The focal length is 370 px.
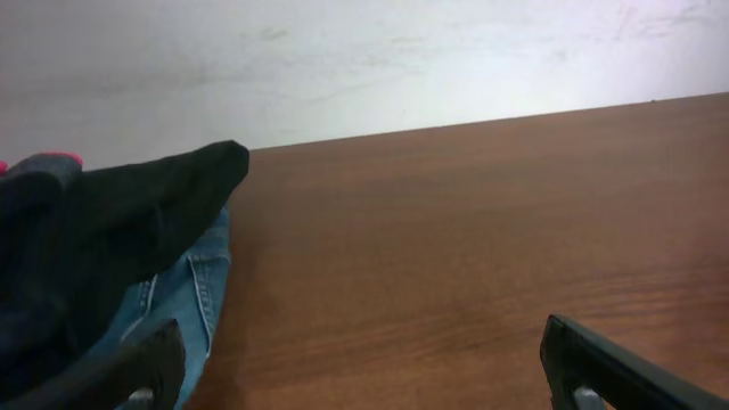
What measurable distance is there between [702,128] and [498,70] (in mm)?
318

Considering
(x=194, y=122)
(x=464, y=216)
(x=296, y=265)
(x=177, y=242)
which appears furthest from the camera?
(x=194, y=122)

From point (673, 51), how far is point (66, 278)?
0.857m

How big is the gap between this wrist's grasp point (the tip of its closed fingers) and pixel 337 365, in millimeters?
199

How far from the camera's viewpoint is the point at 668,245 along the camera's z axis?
354 mm

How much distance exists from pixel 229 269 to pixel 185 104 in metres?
0.315

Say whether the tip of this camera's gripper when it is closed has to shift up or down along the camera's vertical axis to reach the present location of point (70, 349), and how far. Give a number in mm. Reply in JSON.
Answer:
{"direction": "down", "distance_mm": 46}

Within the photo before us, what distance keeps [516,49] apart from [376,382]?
1.765ft

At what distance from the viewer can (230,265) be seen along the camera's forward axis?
375mm

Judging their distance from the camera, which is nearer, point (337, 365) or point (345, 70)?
point (337, 365)

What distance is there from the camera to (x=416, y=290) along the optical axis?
0.329 m

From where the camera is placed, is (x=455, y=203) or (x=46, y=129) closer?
(x=455, y=203)

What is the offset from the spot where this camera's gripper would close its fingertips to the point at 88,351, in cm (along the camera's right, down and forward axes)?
(-16.6, 5.4, 12.4)

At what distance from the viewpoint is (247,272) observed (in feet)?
1.197

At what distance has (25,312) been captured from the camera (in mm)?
200

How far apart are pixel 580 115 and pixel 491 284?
1.486 ft

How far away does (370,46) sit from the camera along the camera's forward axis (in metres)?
0.545

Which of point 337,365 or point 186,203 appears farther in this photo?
point 186,203

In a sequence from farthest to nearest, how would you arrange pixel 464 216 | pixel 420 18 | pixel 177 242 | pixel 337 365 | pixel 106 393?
pixel 420 18
pixel 464 216
pixel 177 242
pixel 337 365
pixel 106 393

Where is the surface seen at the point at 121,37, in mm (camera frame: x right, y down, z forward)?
(-330, -228, 494)

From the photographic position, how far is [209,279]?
1.063 feet

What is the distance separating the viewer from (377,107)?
1.965 ft

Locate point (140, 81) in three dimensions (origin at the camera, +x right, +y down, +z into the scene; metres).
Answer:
(-0.323, -0.179, 0.527)

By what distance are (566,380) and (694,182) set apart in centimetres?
50.0

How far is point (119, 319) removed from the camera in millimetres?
263

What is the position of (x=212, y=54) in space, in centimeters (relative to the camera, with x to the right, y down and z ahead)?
(-21.7, -21.5, 52.1)

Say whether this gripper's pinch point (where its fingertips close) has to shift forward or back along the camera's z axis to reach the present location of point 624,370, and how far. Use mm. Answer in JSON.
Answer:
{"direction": "back", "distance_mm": 29}
